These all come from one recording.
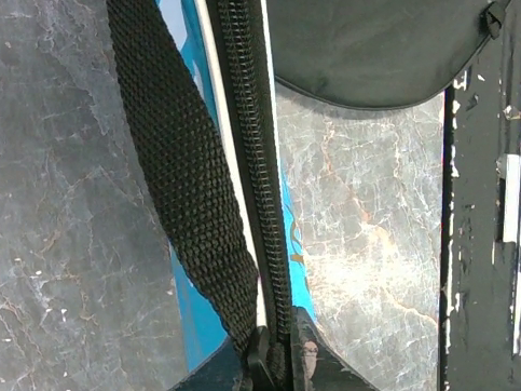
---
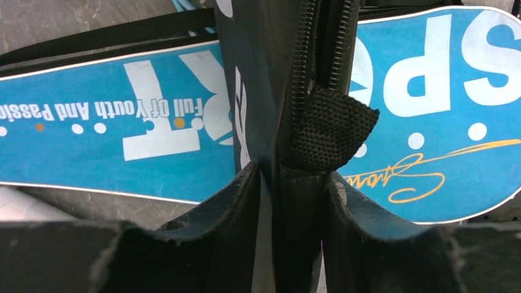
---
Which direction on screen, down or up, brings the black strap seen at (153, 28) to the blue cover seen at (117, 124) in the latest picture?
down

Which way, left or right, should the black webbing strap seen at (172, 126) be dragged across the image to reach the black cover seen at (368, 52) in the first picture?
right

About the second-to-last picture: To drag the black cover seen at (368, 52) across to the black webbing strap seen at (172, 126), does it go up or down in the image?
down

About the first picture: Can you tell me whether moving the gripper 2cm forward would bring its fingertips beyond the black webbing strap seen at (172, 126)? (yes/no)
No

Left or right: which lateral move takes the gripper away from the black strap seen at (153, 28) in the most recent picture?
right

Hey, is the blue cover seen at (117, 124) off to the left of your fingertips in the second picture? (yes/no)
Yes

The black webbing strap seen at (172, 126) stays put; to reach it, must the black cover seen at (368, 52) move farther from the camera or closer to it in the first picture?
closer

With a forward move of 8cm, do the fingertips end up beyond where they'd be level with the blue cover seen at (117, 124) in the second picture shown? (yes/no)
No

